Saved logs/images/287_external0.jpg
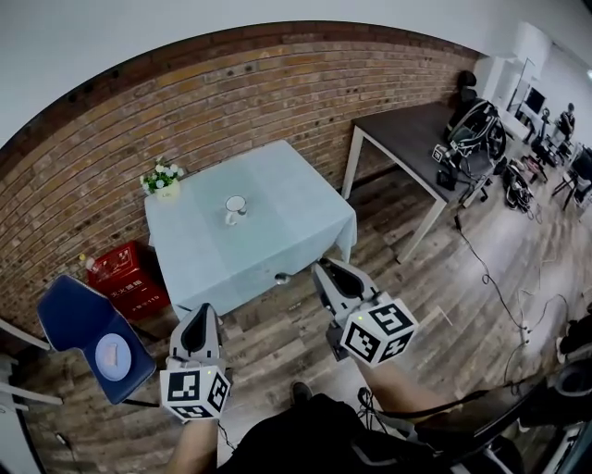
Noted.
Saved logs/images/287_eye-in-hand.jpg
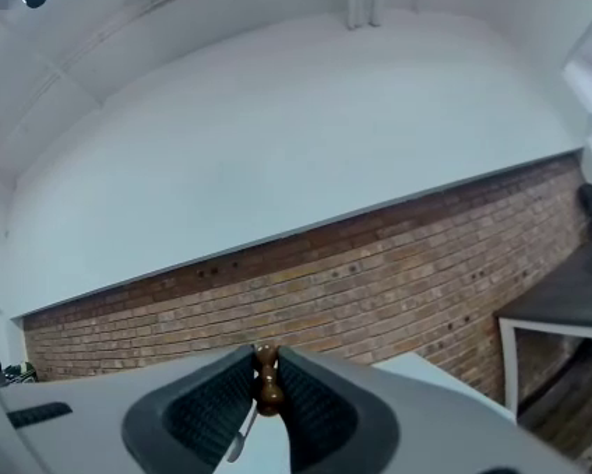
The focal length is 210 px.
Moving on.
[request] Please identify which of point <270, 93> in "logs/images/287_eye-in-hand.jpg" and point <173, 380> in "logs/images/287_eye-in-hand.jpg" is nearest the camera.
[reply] point <173, 380> in "logs/images/287_eye-in-hand.jpg"
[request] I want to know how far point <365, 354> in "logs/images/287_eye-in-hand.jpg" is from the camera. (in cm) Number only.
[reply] 85.5
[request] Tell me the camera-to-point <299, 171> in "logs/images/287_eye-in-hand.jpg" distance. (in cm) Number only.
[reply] 92.4
